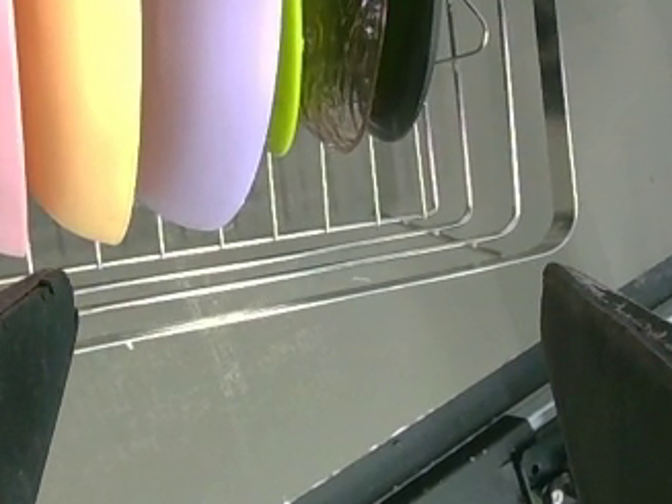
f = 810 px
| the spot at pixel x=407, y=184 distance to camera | 471 mm. |
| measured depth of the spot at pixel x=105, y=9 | 181 mm. |
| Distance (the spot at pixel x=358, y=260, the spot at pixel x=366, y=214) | 27 mm. |
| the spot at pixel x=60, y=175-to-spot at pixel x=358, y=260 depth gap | 234 mm. |
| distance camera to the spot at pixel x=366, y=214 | 456 mm. |
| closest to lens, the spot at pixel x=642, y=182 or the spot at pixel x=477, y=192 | The spot at pixel x=477, y=192. |
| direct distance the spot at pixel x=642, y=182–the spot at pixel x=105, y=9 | 480 mm. |
